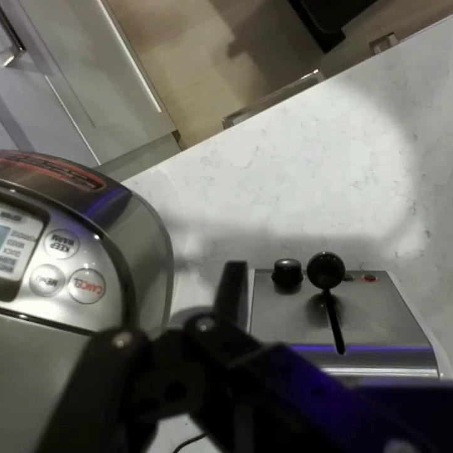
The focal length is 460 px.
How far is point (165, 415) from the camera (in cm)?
11.5
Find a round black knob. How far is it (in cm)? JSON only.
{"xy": [326, 266], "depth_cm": 39.1}
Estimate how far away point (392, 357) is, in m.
0.324
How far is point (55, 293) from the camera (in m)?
0.287
